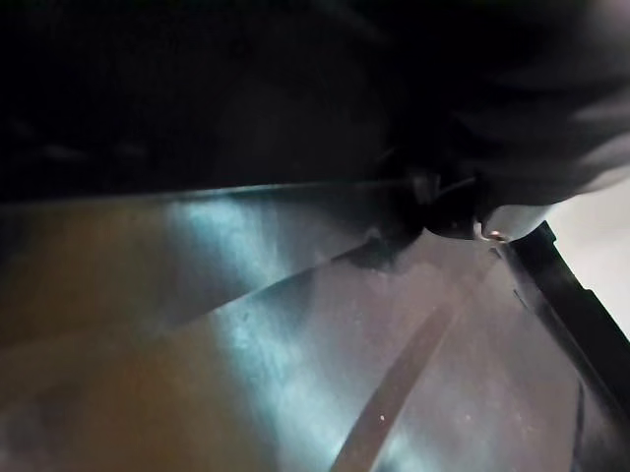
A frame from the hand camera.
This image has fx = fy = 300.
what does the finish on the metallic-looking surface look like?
it's glossy with blurry bluish-white streaks of reflected light.
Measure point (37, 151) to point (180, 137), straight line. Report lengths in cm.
2.9
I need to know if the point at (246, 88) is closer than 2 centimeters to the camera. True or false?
False
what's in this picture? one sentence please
it's a dim, blurry close-up of a shiny metallic-looking surface with dark shapes above it and a black edge on the right next to a pale area.
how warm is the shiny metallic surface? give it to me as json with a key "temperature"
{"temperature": "can't tell from the photo"}
